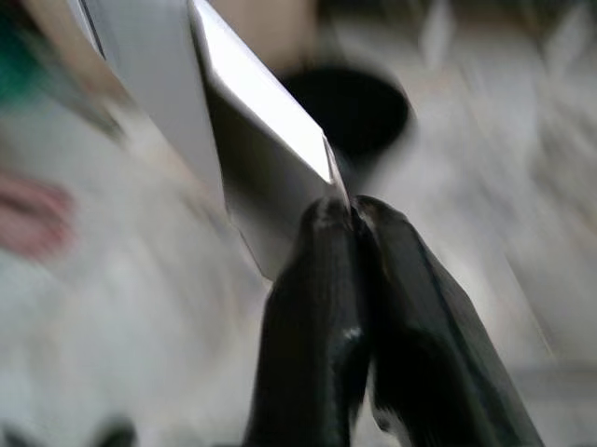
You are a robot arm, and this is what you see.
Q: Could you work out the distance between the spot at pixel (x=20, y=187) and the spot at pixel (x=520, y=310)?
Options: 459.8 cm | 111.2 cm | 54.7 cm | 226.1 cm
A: 111.2 cm
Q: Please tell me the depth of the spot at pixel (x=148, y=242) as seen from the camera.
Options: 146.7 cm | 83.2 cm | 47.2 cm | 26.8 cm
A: 83.2 cm
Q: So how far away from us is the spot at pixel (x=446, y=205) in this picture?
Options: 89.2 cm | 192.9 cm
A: 89.2 cm
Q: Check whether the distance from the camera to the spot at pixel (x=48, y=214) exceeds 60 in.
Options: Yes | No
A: No
